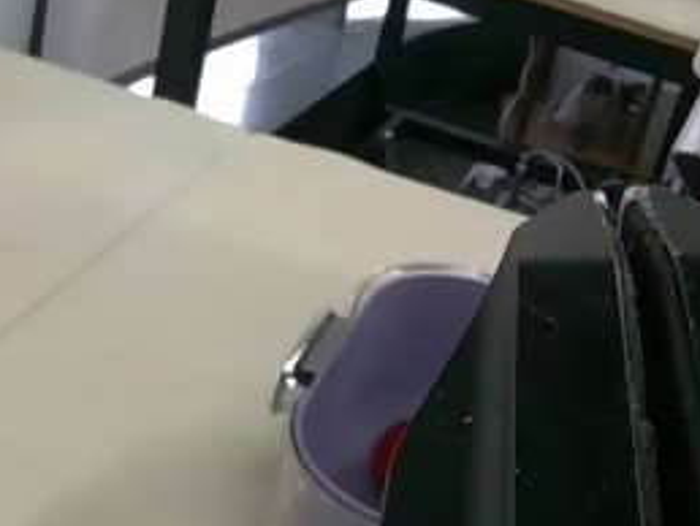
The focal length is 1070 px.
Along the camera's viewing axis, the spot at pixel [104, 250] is 20.5 inches out.
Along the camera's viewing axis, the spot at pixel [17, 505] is 14.7 inches out.
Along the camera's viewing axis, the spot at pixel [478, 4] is 47.4 inches out.
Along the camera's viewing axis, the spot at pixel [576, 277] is 2.8 inches out.
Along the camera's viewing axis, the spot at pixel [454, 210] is 25.6 inches out.
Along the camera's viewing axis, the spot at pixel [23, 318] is 18.2 inches out.
